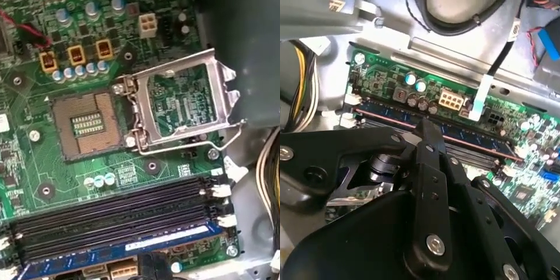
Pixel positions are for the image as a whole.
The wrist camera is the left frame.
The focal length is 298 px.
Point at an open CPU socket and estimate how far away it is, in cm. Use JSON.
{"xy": [87, 123], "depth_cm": 19.9}
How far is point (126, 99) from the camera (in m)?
0.198
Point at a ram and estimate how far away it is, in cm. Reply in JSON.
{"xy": [107, 253], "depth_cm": 18.8}
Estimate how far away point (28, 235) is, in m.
0.201
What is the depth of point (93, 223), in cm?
20.2
